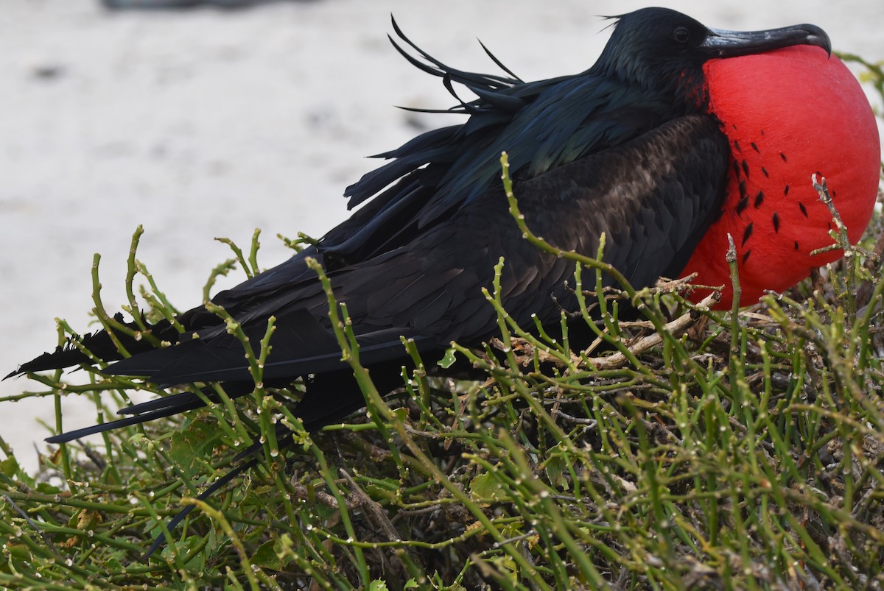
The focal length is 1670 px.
[INFO] the frigatebird depth estimate (metres): 1.44
[INFO] width (the frigatebird) (metres): 0.29
